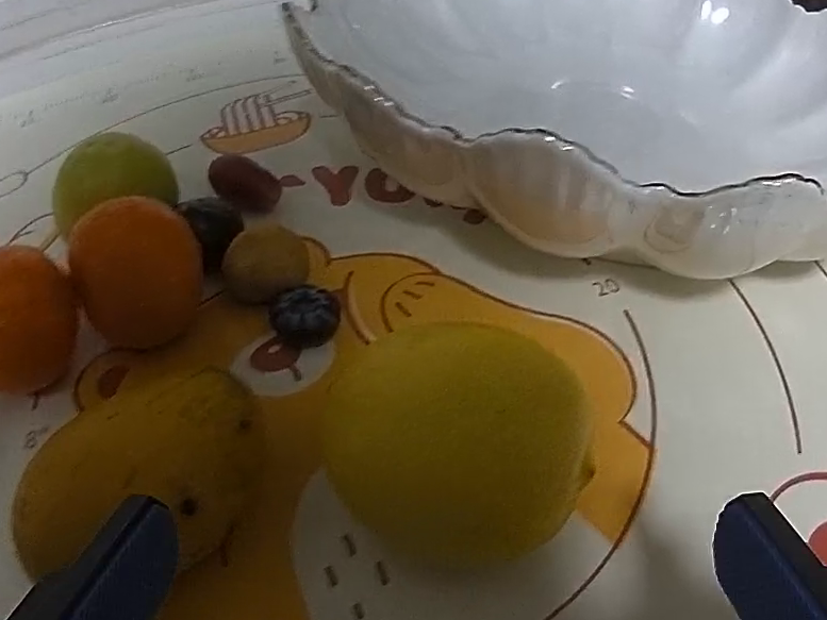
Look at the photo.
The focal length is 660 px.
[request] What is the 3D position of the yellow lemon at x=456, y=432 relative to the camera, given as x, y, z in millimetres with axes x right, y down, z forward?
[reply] (2, 25, 130)
